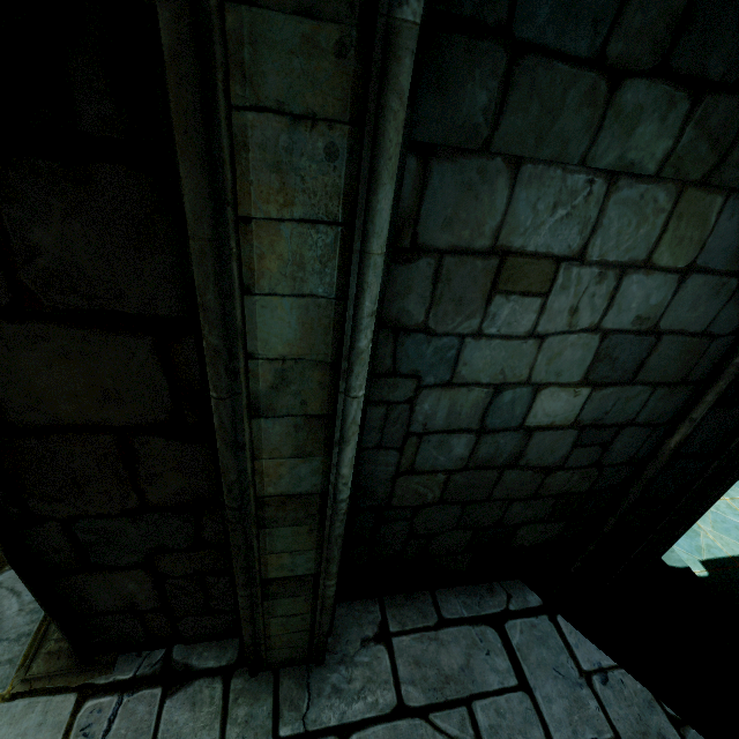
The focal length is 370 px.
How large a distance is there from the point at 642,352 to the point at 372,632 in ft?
8.80

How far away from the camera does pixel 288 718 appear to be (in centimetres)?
236

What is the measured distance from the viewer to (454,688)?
8.50ft

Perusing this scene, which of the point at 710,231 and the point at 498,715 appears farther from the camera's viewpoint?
the point at 498,715

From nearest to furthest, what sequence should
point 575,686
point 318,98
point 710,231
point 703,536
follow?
point 318,98 < point 710,231 < point 575,686 < point 703,536

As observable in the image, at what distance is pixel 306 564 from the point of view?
189 centimetres

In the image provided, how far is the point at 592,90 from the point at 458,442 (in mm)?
1652

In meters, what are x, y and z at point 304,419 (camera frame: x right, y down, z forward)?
(-0.24, 0.18, 1.36)

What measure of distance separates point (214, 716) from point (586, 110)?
3.69 meters

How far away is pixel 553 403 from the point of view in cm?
210

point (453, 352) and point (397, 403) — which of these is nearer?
point (453, 352)

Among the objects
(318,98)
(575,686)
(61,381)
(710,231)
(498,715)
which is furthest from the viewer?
(575,686)

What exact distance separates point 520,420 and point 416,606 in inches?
75.9

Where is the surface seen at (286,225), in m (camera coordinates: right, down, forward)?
(-0.22, -0.38, 0.98)

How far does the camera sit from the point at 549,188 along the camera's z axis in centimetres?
143

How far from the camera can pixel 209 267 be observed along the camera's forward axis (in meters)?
0.98

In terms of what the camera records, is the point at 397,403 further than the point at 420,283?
Yes

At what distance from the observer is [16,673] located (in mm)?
2379

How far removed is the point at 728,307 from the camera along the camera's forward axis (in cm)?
193

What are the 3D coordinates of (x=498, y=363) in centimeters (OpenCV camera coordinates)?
(65, -3, 186)

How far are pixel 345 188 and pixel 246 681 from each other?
3093 millimetres

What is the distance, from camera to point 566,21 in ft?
3.79

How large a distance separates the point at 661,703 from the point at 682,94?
3.80 m
